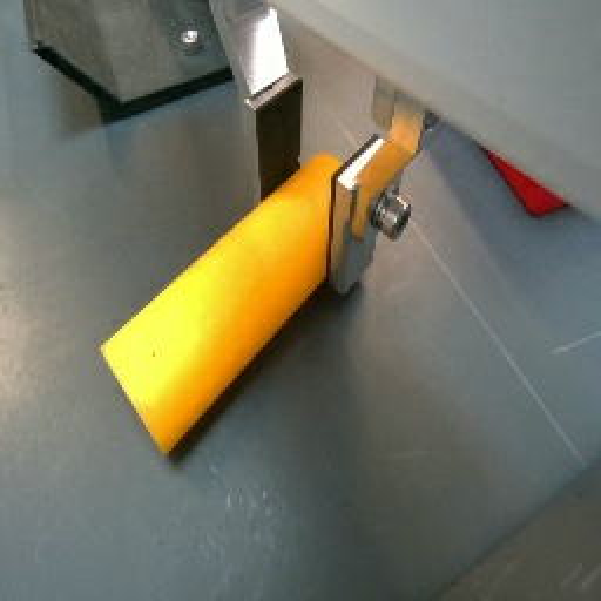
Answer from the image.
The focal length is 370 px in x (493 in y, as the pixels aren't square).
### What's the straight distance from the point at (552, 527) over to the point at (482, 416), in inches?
1.2 in

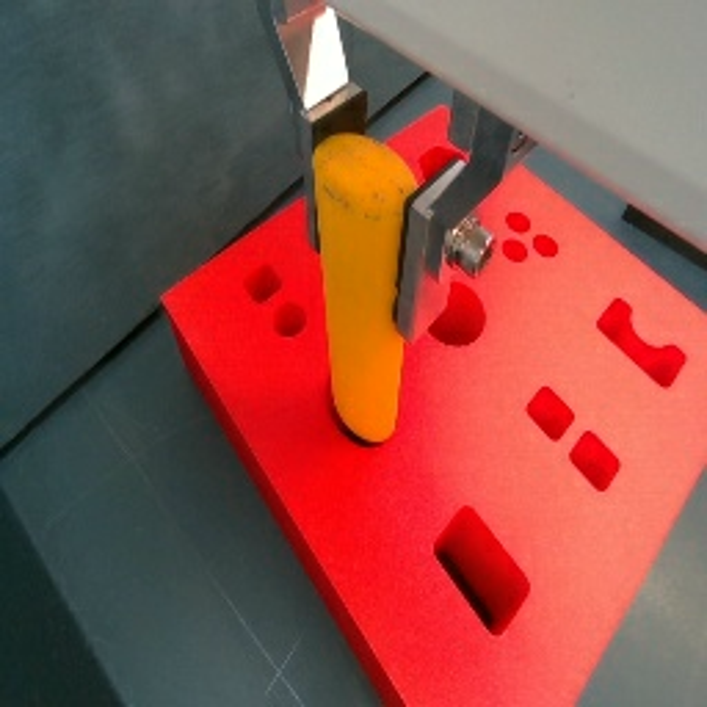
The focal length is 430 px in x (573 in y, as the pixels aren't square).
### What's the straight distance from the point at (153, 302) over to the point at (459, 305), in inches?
7.7 in

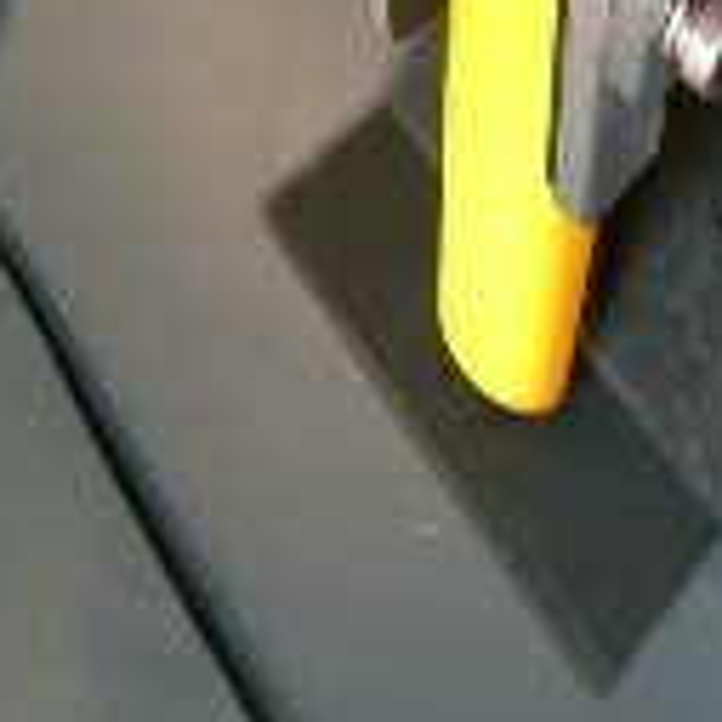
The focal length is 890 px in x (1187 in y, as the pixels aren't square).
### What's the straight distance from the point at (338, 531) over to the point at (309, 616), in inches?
1.0 in

